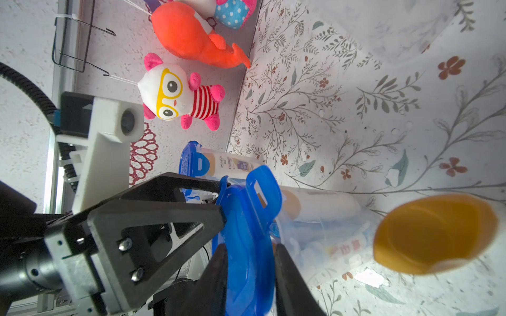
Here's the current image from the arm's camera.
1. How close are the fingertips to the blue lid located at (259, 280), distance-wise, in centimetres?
About 1.1 cm from the blue lid located at (259, 280).
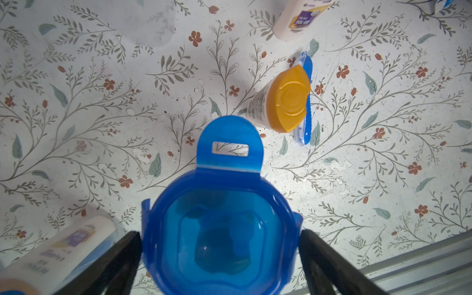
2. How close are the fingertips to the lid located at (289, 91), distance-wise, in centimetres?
About 9.8 cm from the lid located at (289, 91).
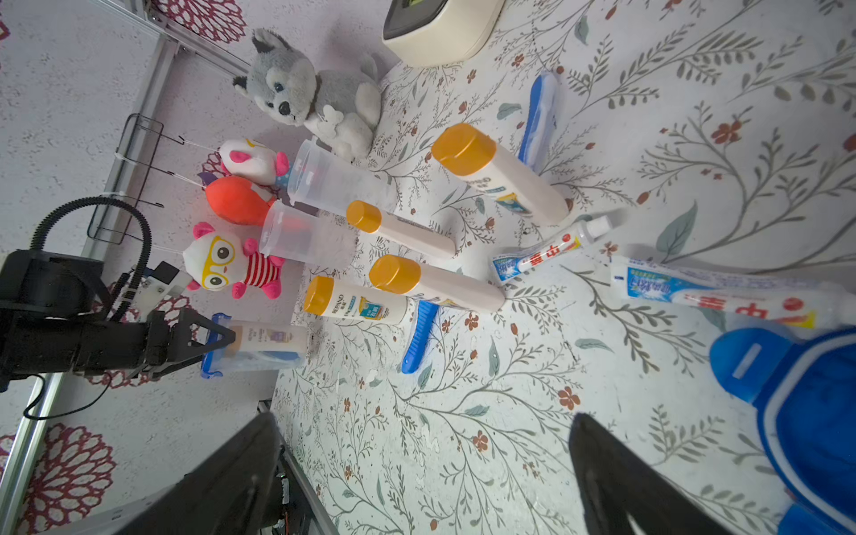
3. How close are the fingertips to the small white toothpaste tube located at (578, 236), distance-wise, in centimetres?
About 17.7 cm from the small white toothpaste tube located at (578, 236).
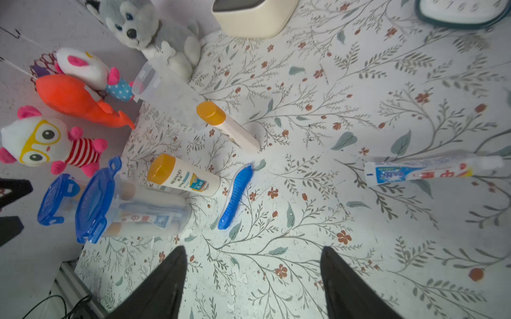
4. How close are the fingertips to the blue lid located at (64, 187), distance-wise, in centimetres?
About 43.2 cm from the blue lid located at (64, 187).
